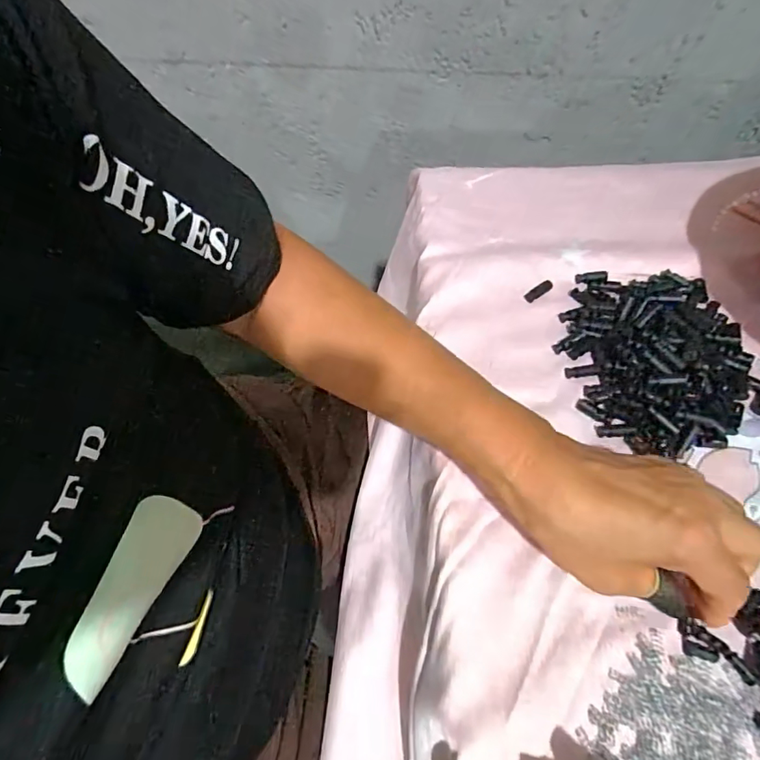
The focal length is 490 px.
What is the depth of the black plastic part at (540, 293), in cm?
41.2
